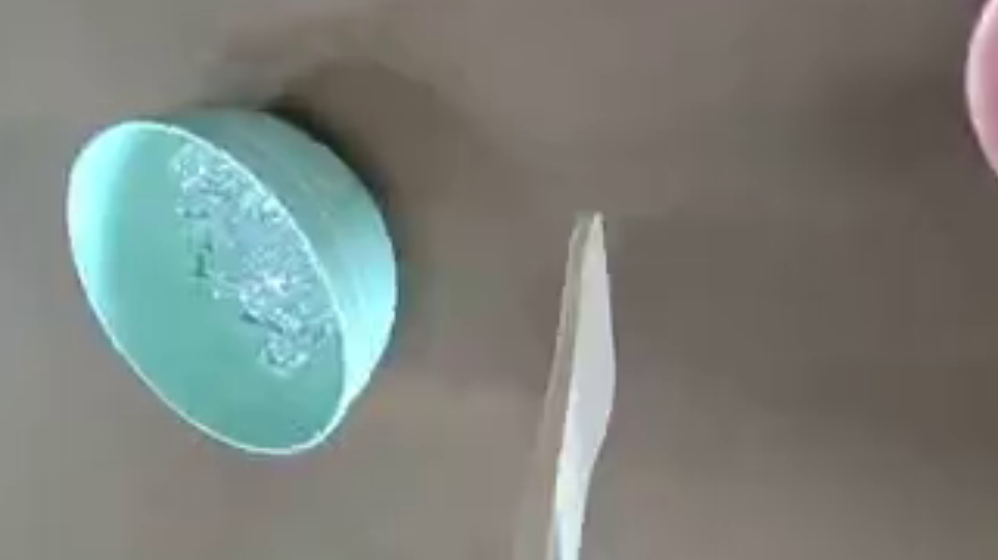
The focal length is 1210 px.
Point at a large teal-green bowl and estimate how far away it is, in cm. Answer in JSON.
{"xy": [188, 343], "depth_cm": 70.2}
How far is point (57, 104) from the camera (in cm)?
78.6
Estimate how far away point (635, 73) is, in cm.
56.5
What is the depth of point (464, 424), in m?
0.73
